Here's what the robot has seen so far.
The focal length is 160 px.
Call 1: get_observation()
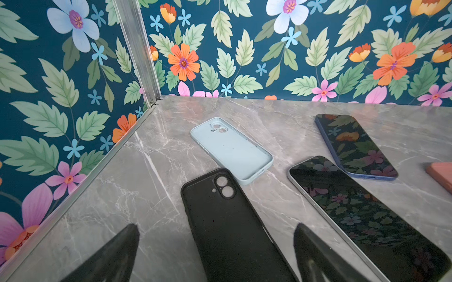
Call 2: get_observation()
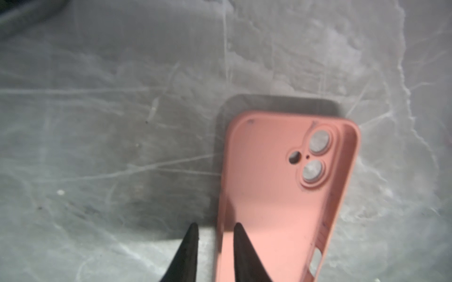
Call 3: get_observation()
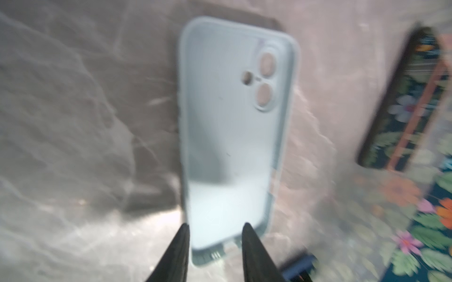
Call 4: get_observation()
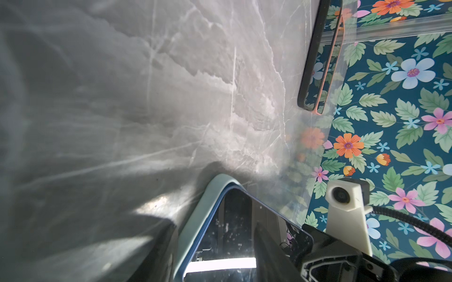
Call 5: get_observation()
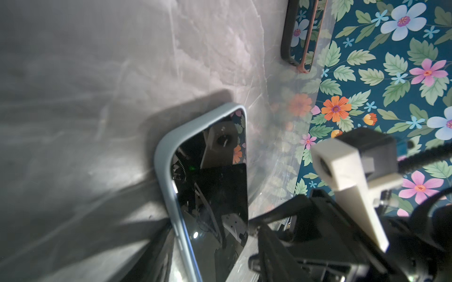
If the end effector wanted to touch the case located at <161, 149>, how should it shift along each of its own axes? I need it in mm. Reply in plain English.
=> To land the fingertips on the case located at <161, 149>, translate the gripper 25 mm left, 52 mm up and 4 mm forward.
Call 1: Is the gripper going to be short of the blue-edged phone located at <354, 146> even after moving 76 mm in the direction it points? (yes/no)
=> Yes.
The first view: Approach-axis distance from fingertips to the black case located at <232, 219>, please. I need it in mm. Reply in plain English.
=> The remaining forward travel before the fingers are even with the black case located at <232, 219> is 65 mm.
